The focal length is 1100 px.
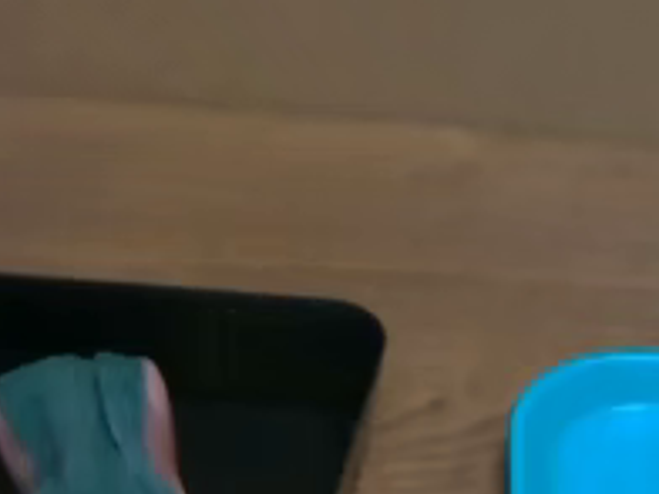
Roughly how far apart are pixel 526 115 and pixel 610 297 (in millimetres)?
199

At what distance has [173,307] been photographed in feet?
1.299

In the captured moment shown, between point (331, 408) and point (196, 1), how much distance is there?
13.15 inches

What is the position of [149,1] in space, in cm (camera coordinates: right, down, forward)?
(-9.5, -13.7, 66.0)

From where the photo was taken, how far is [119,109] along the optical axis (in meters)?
0.668

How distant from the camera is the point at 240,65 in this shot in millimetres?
665

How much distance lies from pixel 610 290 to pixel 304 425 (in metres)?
0.154

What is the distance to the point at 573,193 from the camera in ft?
1.798

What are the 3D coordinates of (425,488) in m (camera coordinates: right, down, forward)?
(0.032, 0.080, 0.362)

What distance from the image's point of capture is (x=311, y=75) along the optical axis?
2.152 feet

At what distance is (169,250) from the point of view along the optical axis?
1.699ft

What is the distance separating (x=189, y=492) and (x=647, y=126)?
14.52 inches

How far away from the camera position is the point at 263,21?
2.124ft

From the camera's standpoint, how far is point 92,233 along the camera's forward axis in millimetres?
535

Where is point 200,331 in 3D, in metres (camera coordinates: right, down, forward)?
(-0.042, 0.029, 0.398)

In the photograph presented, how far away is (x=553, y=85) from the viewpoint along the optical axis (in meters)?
0.621

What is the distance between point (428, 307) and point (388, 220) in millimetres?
84
